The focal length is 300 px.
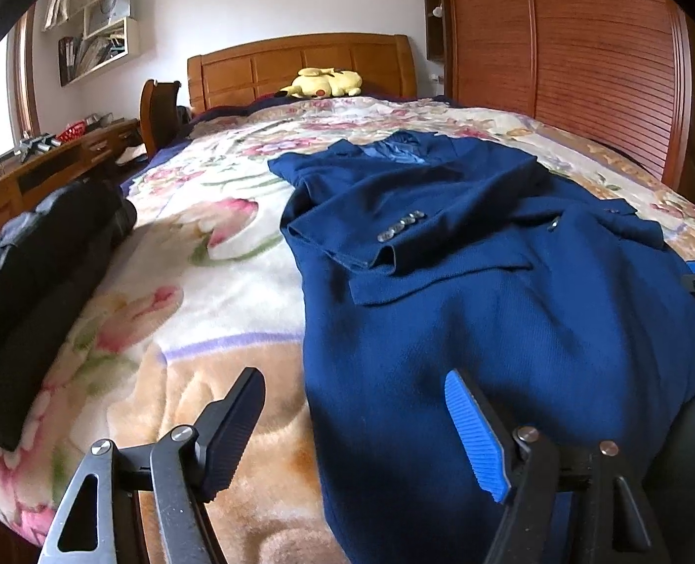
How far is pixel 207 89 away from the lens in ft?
4.476

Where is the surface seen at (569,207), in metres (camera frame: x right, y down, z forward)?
(0.196, -0.069, 0.213)

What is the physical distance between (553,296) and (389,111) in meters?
1.333

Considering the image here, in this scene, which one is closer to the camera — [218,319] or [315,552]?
[315,552]

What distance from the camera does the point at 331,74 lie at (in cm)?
140.0

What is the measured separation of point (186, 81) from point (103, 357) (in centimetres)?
188.9

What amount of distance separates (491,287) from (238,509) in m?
0.162

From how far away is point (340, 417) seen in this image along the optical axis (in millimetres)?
107

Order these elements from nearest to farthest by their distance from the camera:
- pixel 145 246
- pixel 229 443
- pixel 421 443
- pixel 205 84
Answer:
pixel 229 443
pixel 421 443
pixel 145 246
pixel 205 84

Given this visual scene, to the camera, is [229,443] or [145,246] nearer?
[229,443]

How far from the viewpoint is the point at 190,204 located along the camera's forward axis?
38.8 centimetres

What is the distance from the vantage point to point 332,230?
23.6 cm

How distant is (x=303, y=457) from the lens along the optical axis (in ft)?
0.337

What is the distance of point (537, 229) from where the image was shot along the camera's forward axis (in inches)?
9.18

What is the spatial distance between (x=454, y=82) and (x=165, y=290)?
5.887ft

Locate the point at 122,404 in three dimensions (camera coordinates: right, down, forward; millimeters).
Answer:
(-124, 65, 123)

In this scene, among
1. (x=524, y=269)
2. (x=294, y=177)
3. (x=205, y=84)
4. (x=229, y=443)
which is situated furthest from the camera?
(x=205, y=84)

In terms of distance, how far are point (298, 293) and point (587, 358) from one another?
173mm

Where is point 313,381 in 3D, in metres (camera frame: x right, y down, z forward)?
(-0.014, 0.041, 0.120)

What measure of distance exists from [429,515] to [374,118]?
1202 mm

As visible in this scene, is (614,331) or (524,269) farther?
(524,269)

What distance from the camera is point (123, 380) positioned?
137mm

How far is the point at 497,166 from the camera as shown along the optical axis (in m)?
0.416
